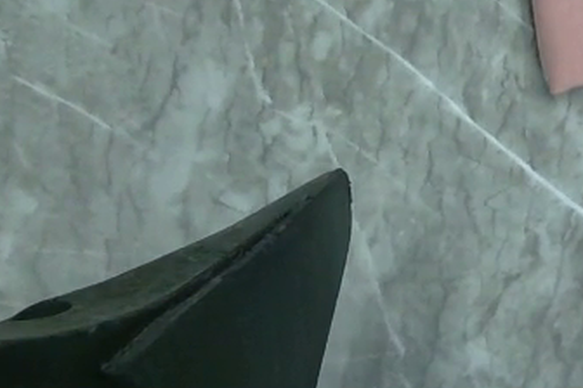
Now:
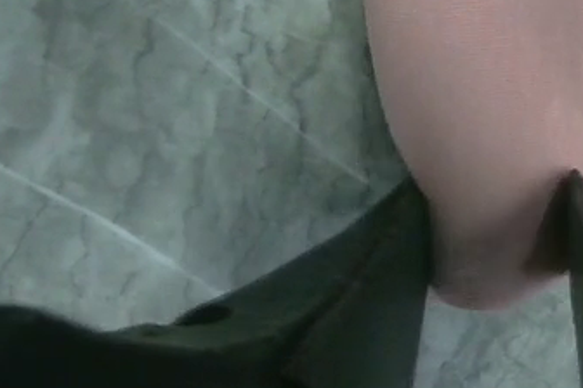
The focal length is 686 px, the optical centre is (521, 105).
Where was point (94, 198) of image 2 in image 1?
[394, 41]
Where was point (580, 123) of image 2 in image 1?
out of view
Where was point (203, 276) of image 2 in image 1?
[449, 93]
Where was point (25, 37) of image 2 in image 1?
out of view
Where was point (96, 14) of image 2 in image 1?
out of view
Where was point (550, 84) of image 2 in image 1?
out of view
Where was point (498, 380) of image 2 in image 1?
out of view
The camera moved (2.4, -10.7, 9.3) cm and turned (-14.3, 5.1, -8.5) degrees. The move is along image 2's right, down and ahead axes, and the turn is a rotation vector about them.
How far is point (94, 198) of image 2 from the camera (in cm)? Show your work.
Same point in image 1: (394, 41)
Lens distortion: small
Without the rotation = (394, 41) rotated by (14.3, -5.1, 8.5) degrees = (345, -167)
Shift in y = -167 − 198 = -365 px
Pixels from centre = -167 − 105 = -272 px
Depth = (focal length × move down − pixels from centre × move ahead) ÷ shift = (686 × (-10.7) − (-272) × 9.3) ÷ (-365) = (-7340.2 − (-2529.6)) ÷ (-365) = -4810.6 ÷ (-365) = 13.2 cm
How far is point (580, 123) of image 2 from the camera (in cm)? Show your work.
Same point in image 1: out of view, so can't triangulate
Depth by eye ≈ 13.8 cm
